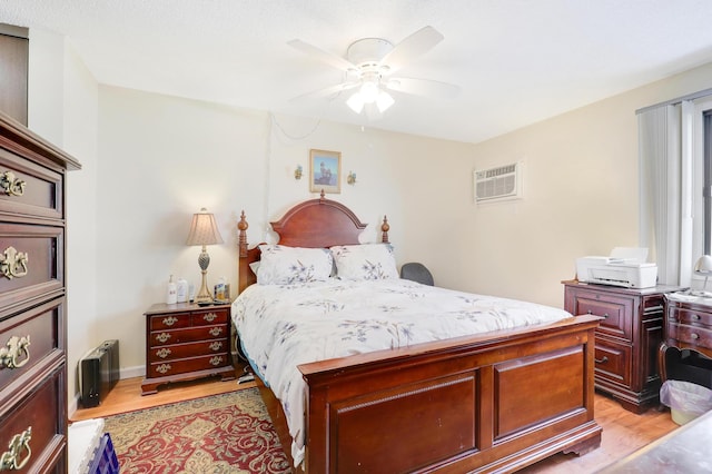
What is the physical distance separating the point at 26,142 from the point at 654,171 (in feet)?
11.8

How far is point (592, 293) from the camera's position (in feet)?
8.48

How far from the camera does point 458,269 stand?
14.4 feet

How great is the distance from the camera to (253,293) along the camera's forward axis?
8.81 feet

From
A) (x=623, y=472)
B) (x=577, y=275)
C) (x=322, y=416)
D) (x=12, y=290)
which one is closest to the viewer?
(x=623, y=472)

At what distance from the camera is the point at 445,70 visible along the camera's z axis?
2.53 m

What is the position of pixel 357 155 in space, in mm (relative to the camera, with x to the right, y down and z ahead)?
(19, -933, 3809)

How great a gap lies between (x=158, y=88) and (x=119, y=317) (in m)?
1.98

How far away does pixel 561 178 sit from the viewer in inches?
132

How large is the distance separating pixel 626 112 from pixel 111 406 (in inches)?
183

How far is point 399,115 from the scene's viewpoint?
11.4 feet

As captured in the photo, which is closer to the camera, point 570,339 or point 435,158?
point 570,339

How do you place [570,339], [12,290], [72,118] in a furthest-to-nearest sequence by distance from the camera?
[72,118]
[570,339]
[12,290]

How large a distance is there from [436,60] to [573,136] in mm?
1788

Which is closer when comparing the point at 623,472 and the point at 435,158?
the point at 623,472

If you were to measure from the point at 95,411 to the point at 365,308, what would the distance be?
6.70 feet

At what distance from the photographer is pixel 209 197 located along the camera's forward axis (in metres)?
3.13

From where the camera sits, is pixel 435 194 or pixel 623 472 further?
pixel 435 194

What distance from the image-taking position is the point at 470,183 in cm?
441

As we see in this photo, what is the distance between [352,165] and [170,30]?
2.10m

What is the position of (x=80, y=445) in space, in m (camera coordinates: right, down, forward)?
(-0.95, 0.72, 1.15)

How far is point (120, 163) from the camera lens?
2838 mm

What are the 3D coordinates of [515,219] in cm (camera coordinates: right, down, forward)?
(182, -20, 381)
